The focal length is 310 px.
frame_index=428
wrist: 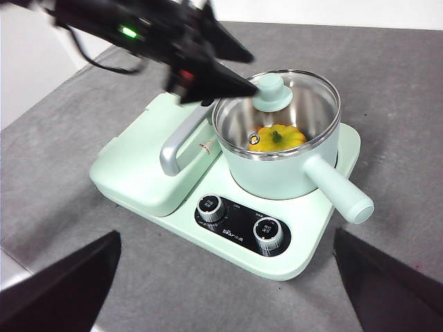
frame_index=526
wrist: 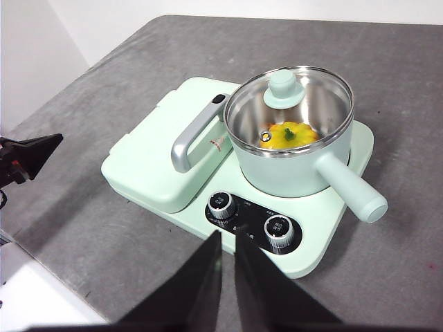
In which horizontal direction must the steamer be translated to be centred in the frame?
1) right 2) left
2
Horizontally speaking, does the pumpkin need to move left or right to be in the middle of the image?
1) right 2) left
2
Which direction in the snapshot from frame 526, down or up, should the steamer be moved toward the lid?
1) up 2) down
1
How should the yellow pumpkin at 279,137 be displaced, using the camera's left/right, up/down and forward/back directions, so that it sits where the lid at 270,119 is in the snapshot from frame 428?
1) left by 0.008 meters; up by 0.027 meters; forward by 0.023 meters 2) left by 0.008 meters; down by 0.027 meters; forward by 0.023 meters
1
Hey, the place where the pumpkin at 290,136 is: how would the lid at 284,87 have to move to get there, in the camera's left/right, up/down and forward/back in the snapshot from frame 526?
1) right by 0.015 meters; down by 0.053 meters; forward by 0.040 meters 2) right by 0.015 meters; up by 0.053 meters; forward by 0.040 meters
1
